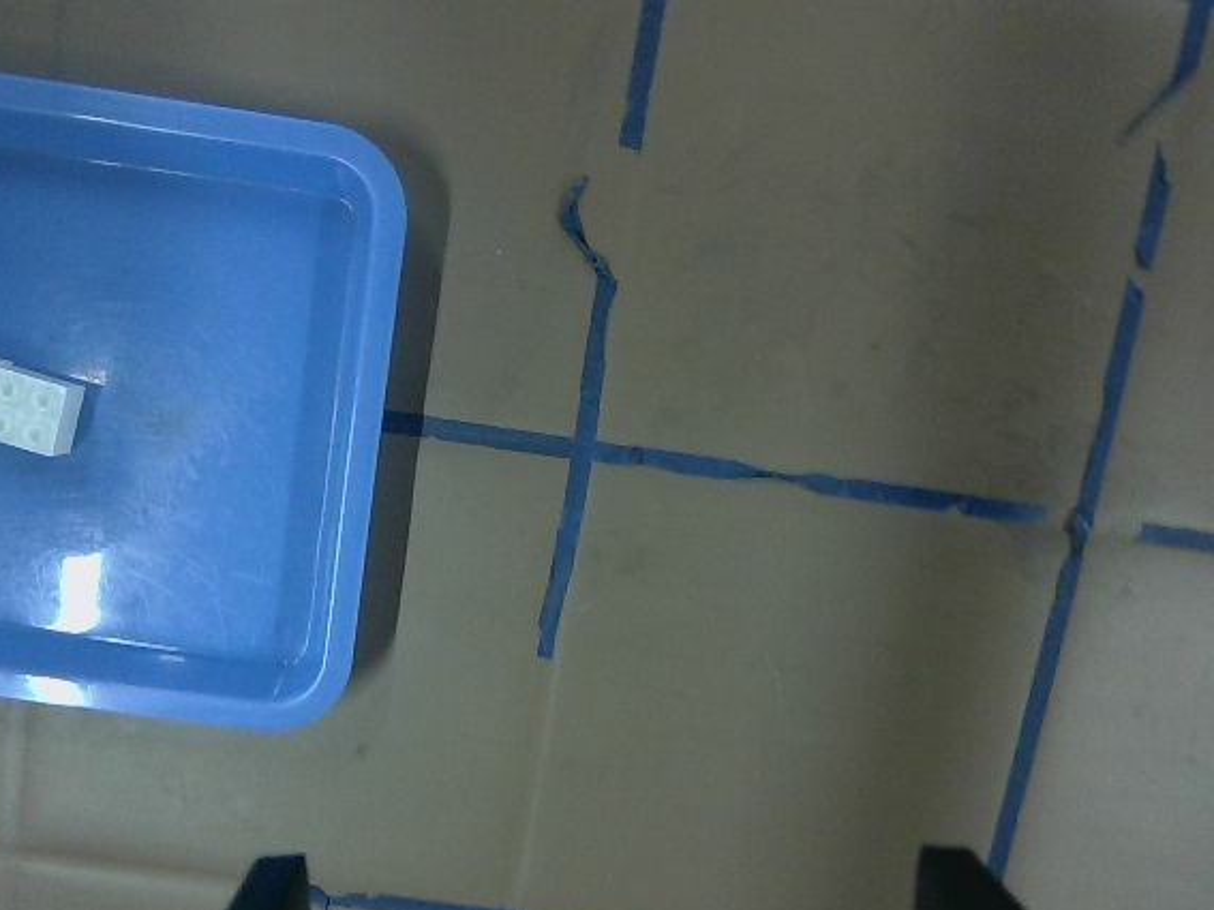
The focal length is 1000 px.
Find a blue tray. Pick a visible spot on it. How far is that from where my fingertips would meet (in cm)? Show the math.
Where the fingertips would meet: pixel (606, 872), depth ≈ 16.0 cm
Blue tray: pixel (189, 258), depth ≈ 44.4 cm
Ahead = object depth − fingertip depth = 44.4 − 16.0 = 28.4 cm
Right of the fingertips ≈ -16.5 cm
Down from the fingertips ≈ -17.2 cm
Total distance = √(ahead² + right² + down²) = √(28.4² + (-16.5)² + (-17.2)²) = 37.1 cm
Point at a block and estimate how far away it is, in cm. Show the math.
Location: (31, 407)
Opposite edges: (21, 449), (41, 375)
Size in pixels = √((41 − 21)² + (449 − 375)²) = 77 px
True size ≈ 3.4 cm
Distance from the camera = focal length × true size / size in pixels = 1000 × 3.4 / 77 = 44.2 cm
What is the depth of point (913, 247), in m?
0.445
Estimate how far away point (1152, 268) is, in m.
0.448
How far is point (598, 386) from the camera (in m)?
0.454
